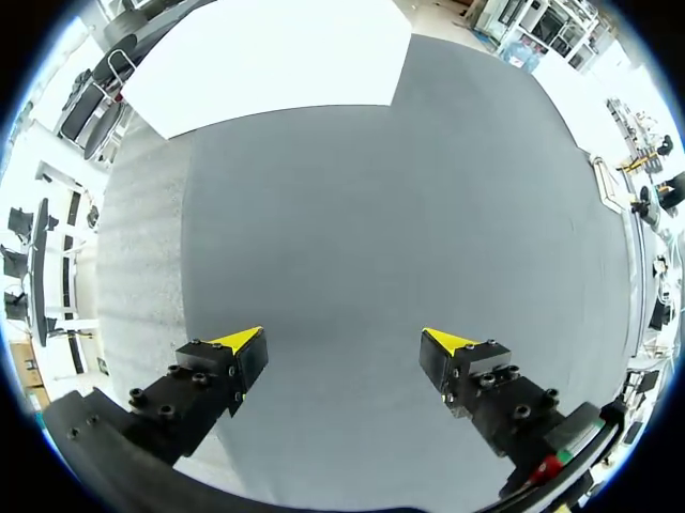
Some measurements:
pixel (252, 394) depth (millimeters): 220
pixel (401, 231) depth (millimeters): 251
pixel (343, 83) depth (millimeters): 232
